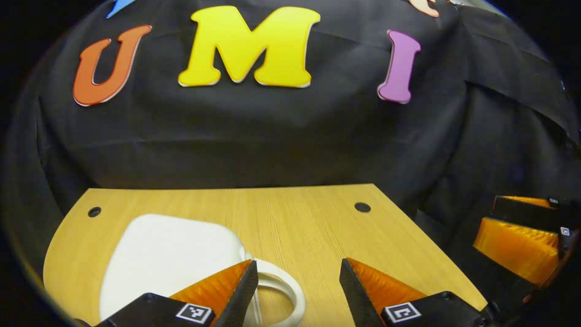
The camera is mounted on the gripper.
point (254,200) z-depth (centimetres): 52.8
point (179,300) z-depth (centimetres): 6.0
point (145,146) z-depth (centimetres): 44.4
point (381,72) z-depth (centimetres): 47.9
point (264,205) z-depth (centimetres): 51.0
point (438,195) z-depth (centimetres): 68.2
